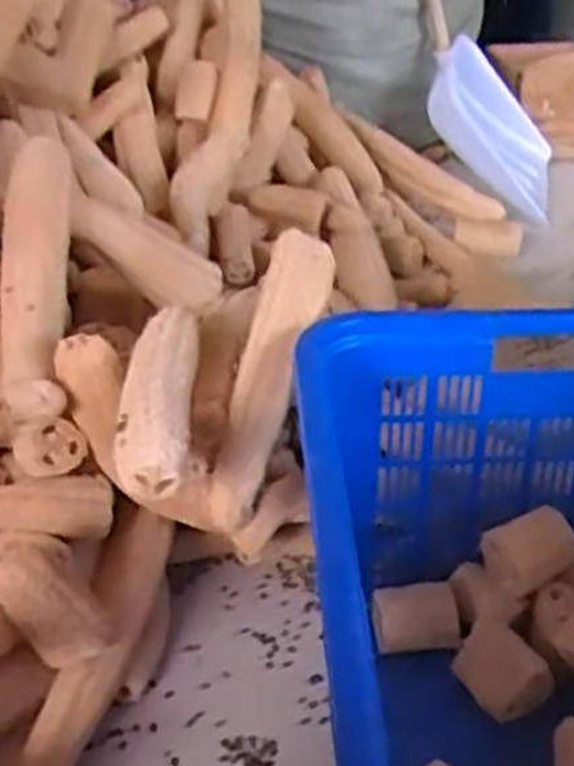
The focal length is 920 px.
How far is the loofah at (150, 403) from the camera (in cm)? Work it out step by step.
Endpoints: (167, 306), (146, 500)
Real span ≈ 20.7 cm
Span in the image = sqrt((167 - 146)^2 + (500 - 306)^2) = 195 px
Distance from the camera = focal length * real span / span in the image = 920 * 20.7 / 195 = 97.7 cm
